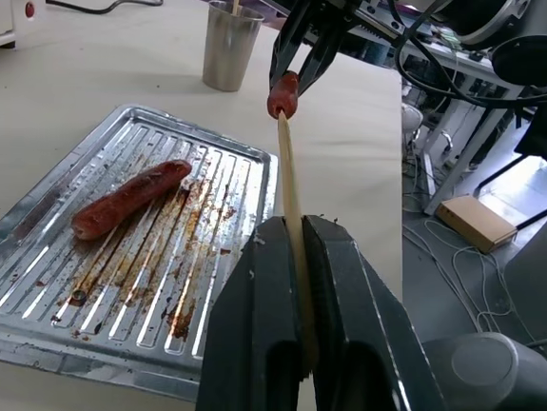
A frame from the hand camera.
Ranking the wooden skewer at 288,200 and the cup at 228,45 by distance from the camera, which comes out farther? The cup
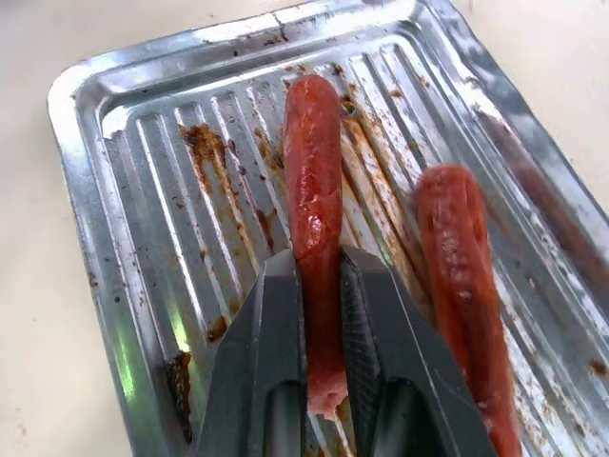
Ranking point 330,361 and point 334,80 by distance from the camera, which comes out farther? Point 334,80
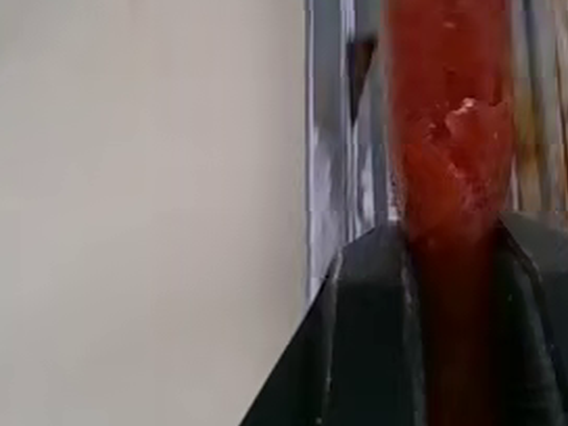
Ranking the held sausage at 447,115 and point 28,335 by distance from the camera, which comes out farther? Point 28,335
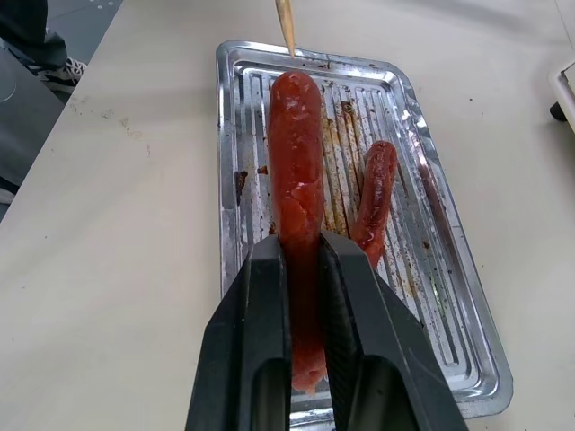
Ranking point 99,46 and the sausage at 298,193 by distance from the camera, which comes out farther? Point 99,46
